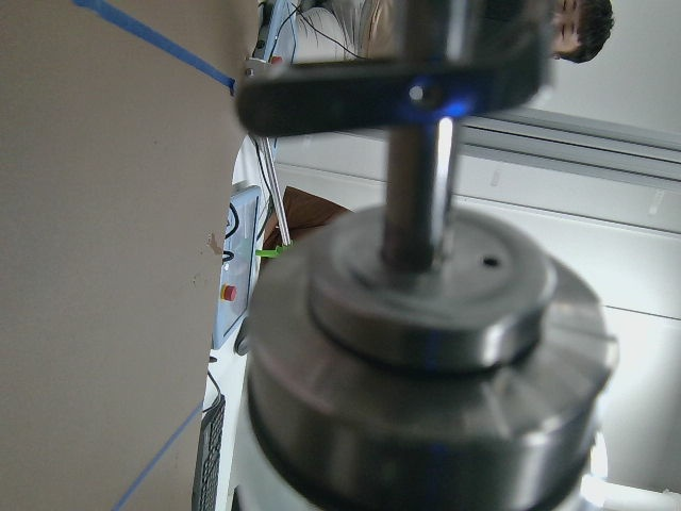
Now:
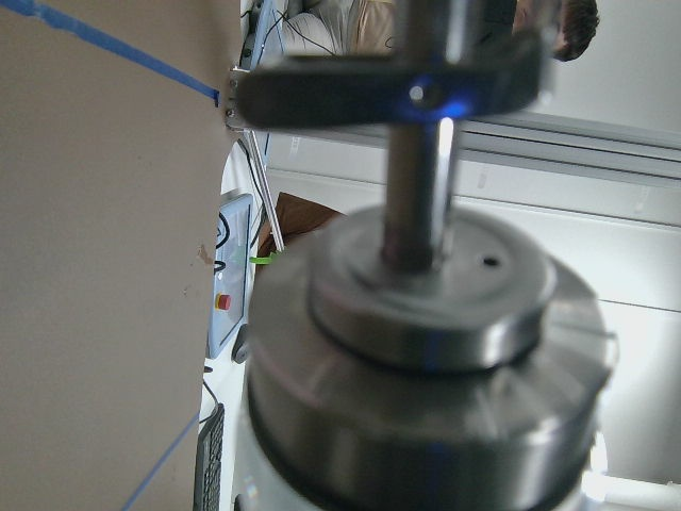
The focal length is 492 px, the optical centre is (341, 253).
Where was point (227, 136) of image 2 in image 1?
[240, 126]
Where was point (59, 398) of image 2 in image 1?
[69, 379]
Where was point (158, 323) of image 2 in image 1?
[166, 309]
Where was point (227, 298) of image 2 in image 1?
[232, 289]
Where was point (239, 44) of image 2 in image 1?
[255, 34]
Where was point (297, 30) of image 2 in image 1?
[310, 23]
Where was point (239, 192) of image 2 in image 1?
[248, 184]
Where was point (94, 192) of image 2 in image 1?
[110, 174]
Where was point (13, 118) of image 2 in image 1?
[35, 95]
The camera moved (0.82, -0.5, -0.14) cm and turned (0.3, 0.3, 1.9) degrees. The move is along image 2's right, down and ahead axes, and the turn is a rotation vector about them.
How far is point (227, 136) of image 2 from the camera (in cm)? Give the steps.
In image 1: (240, 126)
Lens distortion: small
Without the rotation = (240, 126) rotated by (-0.3, -0.3, -1.9) degrees = (233, 132)
Disparity in x = 233 - 227 = 6 px, too small to triangulate
Depth ≈ 59.1 cm
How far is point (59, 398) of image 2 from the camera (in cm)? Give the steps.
In image 1: (69, 379)
Lens distortion: small
Without the rotation = (69, 379) rotated by (-0.3, -0.3, -1.9) degrees = (70, 391)
Disparity in x = 70 - 59 = 11 px
Pixels from centre = 70 - 341 = -271 px
Depth = (focal length × move right - pixels from centre × move ahead) / disparity = (492 × 0.82 - (-271) × (-0.14)) / 11 = (403.44 - 37.94) / 11 = 365.5 / 11 = 33.2 cm
